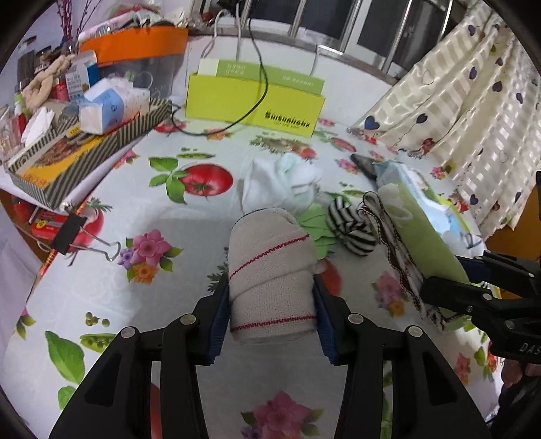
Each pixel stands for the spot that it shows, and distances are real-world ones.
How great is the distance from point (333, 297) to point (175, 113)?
44.0 centimetres

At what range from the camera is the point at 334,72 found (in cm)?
43.1

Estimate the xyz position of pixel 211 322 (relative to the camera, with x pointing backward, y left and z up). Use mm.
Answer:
(-77, 24, -39)

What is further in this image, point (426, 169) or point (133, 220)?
point (426, 169)

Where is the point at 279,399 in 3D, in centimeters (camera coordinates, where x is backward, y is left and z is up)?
(-10.8, -0.7, -12.0)

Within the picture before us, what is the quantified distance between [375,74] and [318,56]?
17.2 centimetres

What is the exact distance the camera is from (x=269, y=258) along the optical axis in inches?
3.91

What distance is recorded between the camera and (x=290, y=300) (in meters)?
0.089

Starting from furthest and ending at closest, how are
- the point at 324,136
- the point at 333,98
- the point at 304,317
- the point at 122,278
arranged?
the point at 333,98 → the point at 324,136 → the point at 122,278 → the point at 304,317

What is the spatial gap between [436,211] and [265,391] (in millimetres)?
295

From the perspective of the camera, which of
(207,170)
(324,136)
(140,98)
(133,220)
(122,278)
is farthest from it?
(324,136)

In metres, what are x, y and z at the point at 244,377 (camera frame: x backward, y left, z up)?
(-0.115, 0.017, -0.104)

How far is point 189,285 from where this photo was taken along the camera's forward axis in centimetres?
15.2

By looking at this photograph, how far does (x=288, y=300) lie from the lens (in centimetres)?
8.9

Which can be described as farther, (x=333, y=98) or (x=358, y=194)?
(x=333, y=98)

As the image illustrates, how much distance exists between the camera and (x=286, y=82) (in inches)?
12.58

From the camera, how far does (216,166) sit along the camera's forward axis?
0.262 meters

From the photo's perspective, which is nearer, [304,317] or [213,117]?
[304,317]

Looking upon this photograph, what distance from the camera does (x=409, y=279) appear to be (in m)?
0.109

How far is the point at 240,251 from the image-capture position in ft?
0.355

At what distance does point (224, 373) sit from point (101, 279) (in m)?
0.126

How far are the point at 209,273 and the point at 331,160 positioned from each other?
0.297 m

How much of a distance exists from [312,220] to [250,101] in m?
0.279
